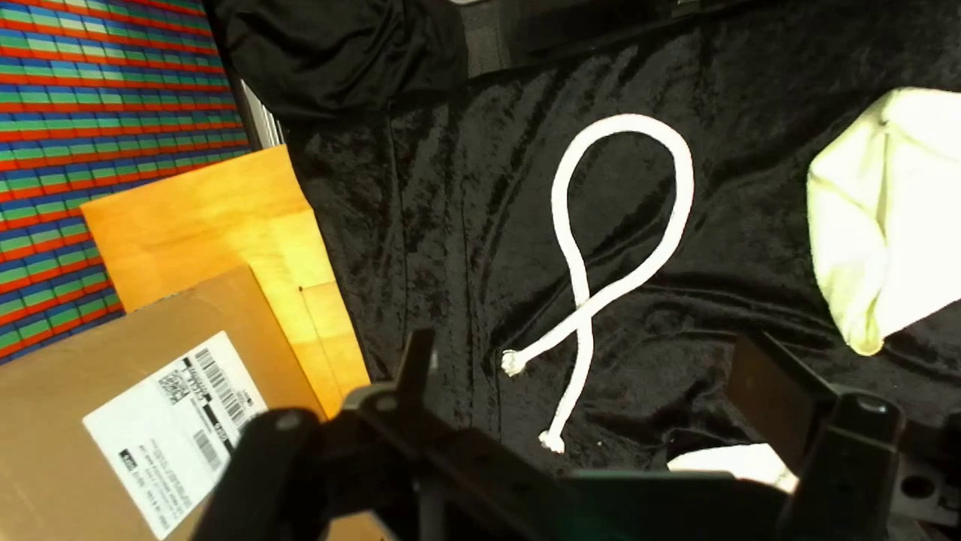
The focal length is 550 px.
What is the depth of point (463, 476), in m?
0.086
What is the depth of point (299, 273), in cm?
58.1
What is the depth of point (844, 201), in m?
0.441
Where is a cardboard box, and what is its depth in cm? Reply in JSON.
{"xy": [64, 498], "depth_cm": 34.2}
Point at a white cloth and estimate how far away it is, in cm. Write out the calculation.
Location: (886, 173)
Edge pixels: (884, 96), (884, 337)
Apparent span = 337 - 96 = 241 px
True span ≈ 19.2 cm
Distance from the camera = focal length * true span / apparent span = 550 * 19.2 / 241 = 43.8 cm
